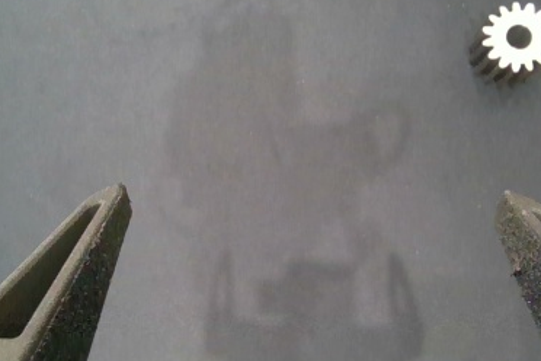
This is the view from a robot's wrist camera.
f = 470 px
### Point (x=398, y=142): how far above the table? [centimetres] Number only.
0.0

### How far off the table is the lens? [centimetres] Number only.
30.1

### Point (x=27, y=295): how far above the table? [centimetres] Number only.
21.6

